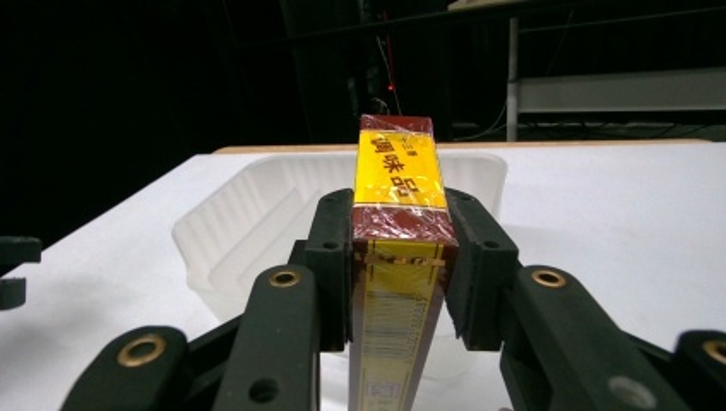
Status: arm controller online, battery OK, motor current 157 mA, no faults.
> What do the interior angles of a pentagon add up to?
540 degrees
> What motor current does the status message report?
The reported motor current is 157 mA.
> How far off is pixel [57, 64] from the box @ [396, 232]?
51.5 inches
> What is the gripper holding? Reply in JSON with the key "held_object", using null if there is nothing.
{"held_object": "red and yellow seasoning box"}
> what is distance of the box @ [396, 232] to the camera
3.2 inches
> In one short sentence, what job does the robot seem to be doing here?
It seems to be picking up or moving a packaged item near a plastic container.
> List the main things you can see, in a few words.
Gripper, seasoning box, translucent tray, white table
